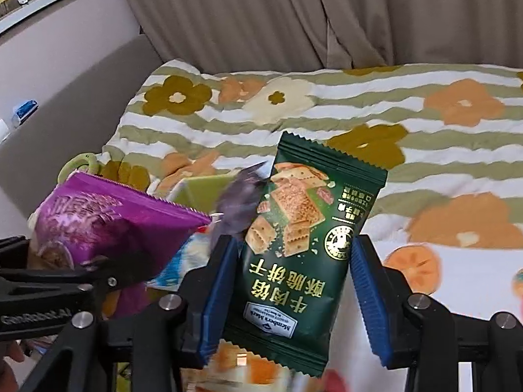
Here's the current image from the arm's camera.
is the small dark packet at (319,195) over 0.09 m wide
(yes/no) No
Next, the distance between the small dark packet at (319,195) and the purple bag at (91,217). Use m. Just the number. 0.121
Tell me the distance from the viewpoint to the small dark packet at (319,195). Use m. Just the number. 0.121
